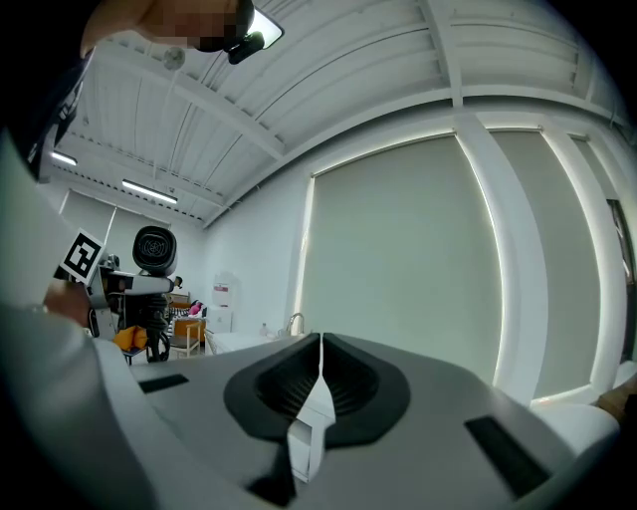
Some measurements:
1. Estimate how far from the lens the surface at (320, 263) is.
Options: 2.47 m | 4.25 m | 0.84 m | 1.44 m
1.44 m
2. Do you think the surface at (311, 173) or the surface at (323, 293) is closer to the camera?
Options: the surface at (311, 173) | the surface at (323, 293)
the surface at (323, 293)
3. What's the distance to the surface at (280, 145) from the camera position?
Options: 5.62 m | 1.64 m | 3.04 m | 10.39 m
1.64 m
4. how far away is the surface at (258, 121) from the camera in this shot
Options: 0.61 m | 0.28 m | 1.34 m | 2.93 m
1.34 m
5. Which one is farther, camera-wise: the surface at (406, 126) or the surface at (221, 175)?
Options: the surface at (406, 126) | the surface at (221, 175)
the surface at (221, 175)
